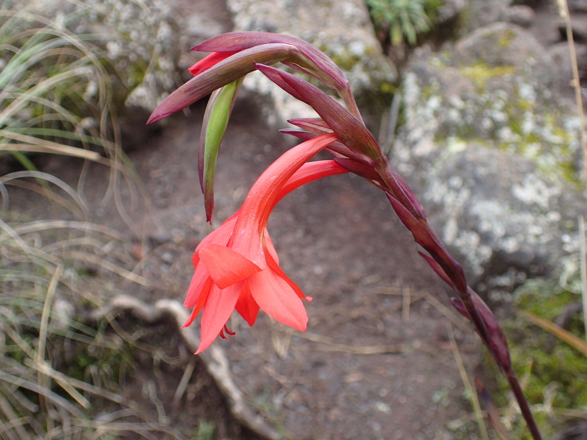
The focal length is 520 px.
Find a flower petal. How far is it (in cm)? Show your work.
Pixel: (217, 312)
Edges: (197, 353), (234, 284)
Span in pixels = √((234 − 197)² + (353 − 284)²) = 78 px
Physical span ≈ 2.3 cm
Depth = focal length × physical span / span in pixels = 520 × 2.3 / 78 = 15.3 cm
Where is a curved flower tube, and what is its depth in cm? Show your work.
Pixel: (253, 252)
Edges: (198, 352), (314, 138)
Span in pixels = √((314 − 198)² + (352 − 138)²) = 243 px
Physical span ≈ 7.3 cm
Depth = focal length × physical span / span in pixels = 520 × 7.3 / 243 = 15.6 cm
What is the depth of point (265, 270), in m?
0.15
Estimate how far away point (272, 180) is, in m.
0.17
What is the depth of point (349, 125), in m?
0.16
